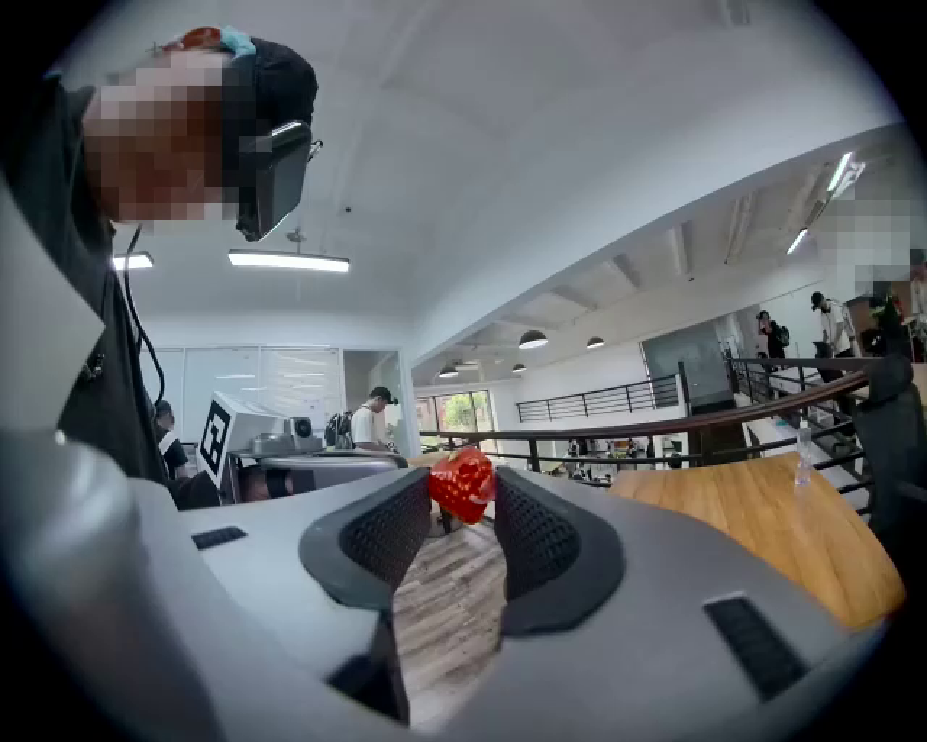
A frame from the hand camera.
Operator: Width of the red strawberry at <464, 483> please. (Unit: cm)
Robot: 3.1
